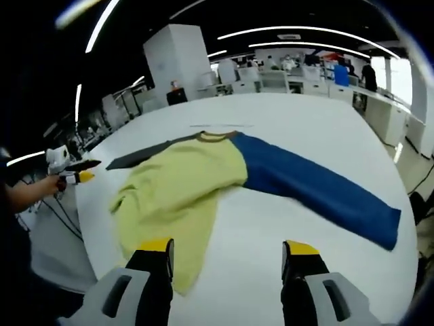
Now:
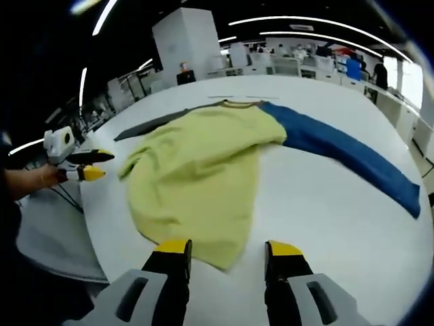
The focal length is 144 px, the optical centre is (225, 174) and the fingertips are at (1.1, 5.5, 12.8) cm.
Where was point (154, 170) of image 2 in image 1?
[137, 210]
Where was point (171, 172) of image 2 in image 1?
[148, 214]
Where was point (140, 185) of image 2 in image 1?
[126, 223]
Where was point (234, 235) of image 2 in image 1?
[189, 270]
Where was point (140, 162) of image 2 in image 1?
[125, 200]
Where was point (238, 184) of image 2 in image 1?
[197, 228]
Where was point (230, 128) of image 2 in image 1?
[199, 168]
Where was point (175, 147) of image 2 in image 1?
[153, 187]
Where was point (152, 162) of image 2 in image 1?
[135, 201]
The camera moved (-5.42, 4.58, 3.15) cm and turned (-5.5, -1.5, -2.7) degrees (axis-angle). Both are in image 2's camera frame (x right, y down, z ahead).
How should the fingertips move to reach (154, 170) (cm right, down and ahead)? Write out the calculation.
Match in image 1: (137, 210)
Lens distortion: too large to triangulate
Estimated depth ≈ 21.6 cm
Right of the camera ≈ -11.5 cm
Down from the camera ≈ -0.7 cm
Offset = (right, down, depth) − fingertips = (-11.5, -0.7, 21.6) − (1.1, 5.5, 12.8) = (-12.6, -6.2, 8.8) cm
Would closing now pinch that exact spot? no
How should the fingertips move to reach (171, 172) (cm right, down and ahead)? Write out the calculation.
Match in image 1: (148, 214)
Lens distortion: too large to triangulate
Estimated depth ≈ 18.6 cm
Right of the camera ≈ -7.2 cm
Down from the camera ≈ -0.3 cm
Offset = (right, down, depth) − fingertips = (-7.2, -0.3, 18.6) − (1.1, 5.5, 12.8) = (-8.3, -5.8, 5.8) cm
Would closing now pinch that exact spot? no
